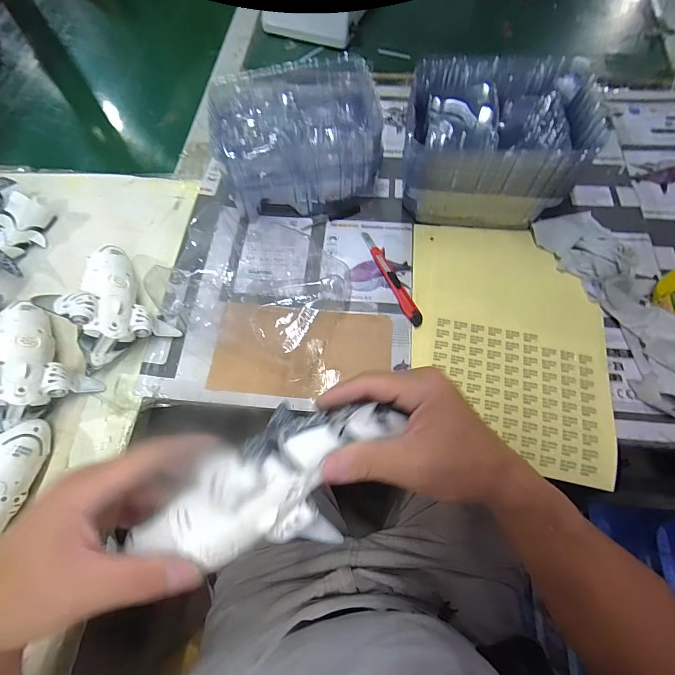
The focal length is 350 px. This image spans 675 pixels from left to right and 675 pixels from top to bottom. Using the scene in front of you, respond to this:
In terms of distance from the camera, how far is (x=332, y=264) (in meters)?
0.461

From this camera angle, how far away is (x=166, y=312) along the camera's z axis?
42.5 cm

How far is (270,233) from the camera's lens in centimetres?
48.4

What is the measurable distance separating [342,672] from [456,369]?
0.286 meters

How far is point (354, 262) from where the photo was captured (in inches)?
18.16

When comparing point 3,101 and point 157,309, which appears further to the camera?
point 3,101

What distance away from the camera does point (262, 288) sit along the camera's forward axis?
0.445 m

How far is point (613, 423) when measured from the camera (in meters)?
0.366

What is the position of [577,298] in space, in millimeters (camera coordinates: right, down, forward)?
(291, -48, 429)

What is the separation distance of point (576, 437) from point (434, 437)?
0.770ft

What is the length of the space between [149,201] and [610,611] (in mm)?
658

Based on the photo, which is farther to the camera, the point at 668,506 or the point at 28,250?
the point at 668,506

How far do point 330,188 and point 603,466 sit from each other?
1.439 ft

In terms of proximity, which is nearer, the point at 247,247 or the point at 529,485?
the point at 529,485

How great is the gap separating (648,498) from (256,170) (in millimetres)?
1481

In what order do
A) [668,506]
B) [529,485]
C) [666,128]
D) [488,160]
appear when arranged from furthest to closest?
[668,506] > [666,128] > [488,160] > [529,485]

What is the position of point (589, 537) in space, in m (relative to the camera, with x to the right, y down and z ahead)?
(0.174, 0.138, 0.242)

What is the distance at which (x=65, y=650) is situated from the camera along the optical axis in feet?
1.038

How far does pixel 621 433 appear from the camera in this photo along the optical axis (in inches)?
14.53

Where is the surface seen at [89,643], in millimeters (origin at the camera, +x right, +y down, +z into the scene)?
(-535, 658, 738)

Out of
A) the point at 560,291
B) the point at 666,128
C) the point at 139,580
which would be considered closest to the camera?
the point at 139,580

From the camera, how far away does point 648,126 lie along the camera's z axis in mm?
546

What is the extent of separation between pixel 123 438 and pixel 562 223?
0.579 meters
